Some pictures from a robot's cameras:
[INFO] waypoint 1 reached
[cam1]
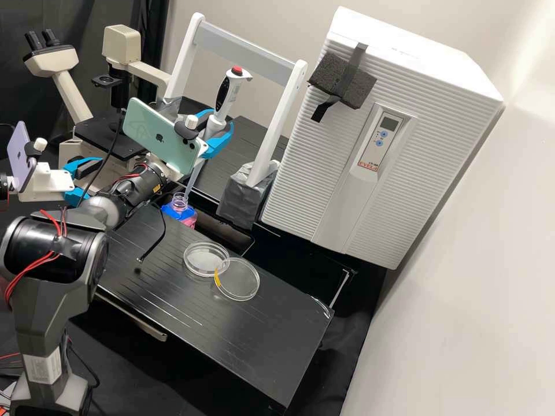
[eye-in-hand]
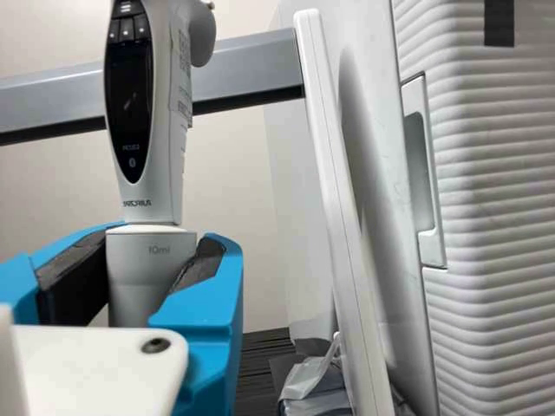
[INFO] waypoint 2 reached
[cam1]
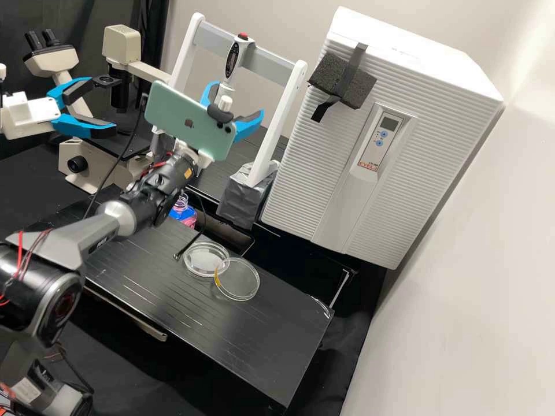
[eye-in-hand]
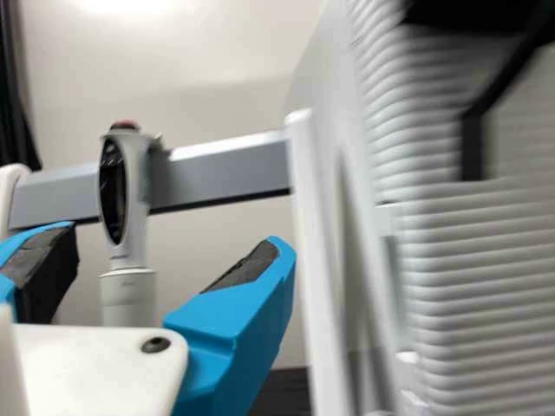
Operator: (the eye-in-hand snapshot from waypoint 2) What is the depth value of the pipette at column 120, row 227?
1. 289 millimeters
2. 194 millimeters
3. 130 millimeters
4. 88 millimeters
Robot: 1
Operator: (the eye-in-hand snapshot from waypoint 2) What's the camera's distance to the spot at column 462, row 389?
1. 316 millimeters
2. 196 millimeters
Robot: 2
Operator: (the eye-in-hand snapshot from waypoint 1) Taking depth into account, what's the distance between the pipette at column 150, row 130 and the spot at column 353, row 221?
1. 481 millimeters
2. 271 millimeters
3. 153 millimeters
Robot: 3
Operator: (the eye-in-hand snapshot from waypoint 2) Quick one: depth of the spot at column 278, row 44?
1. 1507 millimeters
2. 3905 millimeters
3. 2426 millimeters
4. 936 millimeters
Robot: 4
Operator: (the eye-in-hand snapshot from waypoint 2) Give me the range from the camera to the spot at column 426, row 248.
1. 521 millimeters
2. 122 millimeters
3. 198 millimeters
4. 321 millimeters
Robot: 3
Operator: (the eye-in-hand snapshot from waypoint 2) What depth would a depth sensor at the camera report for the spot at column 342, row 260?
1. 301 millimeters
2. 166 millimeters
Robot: 1
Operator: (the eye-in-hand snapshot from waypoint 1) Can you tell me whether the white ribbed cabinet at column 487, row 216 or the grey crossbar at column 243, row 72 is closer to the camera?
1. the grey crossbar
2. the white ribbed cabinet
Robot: 2
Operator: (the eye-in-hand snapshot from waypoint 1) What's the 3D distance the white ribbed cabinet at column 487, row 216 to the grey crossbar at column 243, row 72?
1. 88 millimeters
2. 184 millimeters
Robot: 2
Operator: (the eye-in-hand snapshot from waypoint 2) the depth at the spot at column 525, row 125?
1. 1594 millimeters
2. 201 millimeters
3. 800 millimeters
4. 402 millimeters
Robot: 2
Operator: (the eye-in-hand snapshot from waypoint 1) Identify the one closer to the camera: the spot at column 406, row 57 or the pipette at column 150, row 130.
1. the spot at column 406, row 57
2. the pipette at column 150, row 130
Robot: 2
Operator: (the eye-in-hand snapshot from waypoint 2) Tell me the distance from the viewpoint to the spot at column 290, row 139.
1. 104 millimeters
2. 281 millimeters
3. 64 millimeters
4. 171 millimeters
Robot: 2
